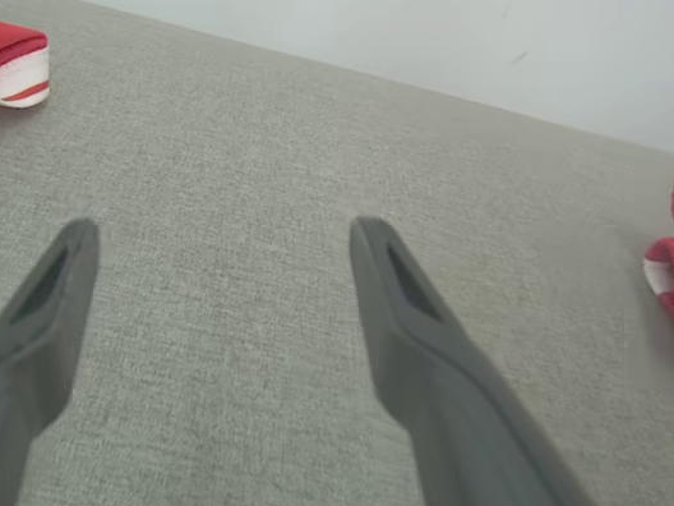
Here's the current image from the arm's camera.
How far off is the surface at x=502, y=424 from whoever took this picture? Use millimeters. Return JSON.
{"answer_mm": 74}
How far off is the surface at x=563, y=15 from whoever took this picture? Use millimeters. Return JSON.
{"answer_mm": 622}
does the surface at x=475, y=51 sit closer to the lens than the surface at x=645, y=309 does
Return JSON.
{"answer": false}
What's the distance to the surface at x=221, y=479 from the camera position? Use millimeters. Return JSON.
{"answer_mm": 181}
